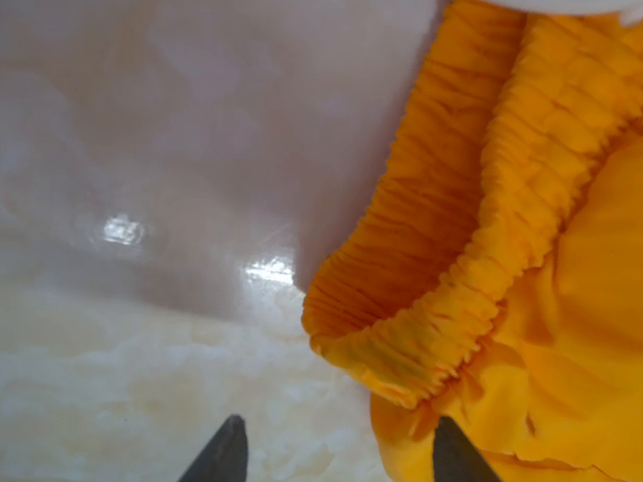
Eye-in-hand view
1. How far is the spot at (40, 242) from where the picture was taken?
Its depth is about 3.8 inches.
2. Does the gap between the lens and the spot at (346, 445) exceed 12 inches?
no
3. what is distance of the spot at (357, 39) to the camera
Approximately 3.5 inches.
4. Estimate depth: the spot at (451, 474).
Estimated at 3.1 inches.
